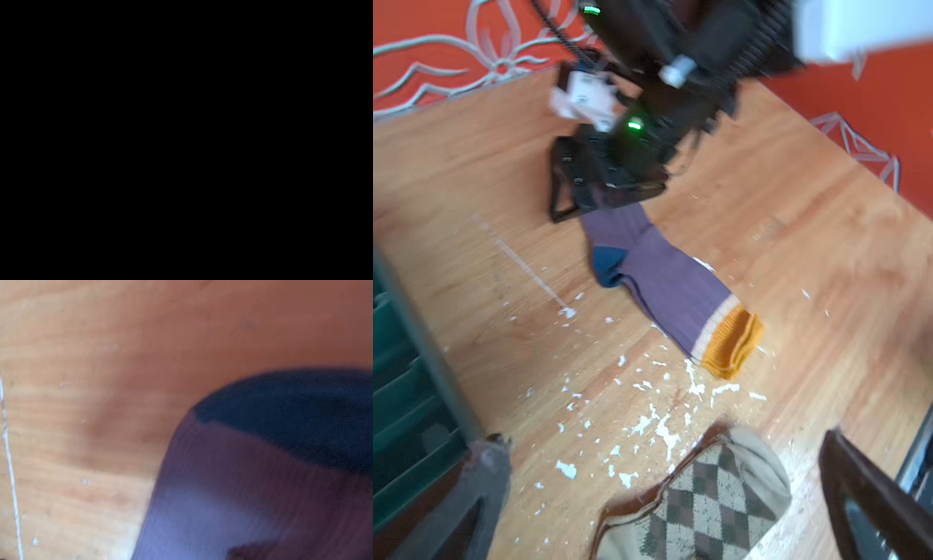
### distance from camera to the purple sock seen at x=266, y=484? Spell it out.
four inches

### Give an estimate of the distance between the point at x=43, y=548 and the point at x=197, y=420. Spell it out.
five inches

### If I'm looking through this camera, how far away is the point at x=247, y=312? Spell it out.
four inches

### Which one's nearer, the point at x=61, y=477 or the point at x=325, y=528?
the point at x=325, y=528

### Range to the point at x=197, y=420? Spell it out.
four inches

### Find the distance between the point at x=43, y=548 and the camera. Spell it out.
five inches

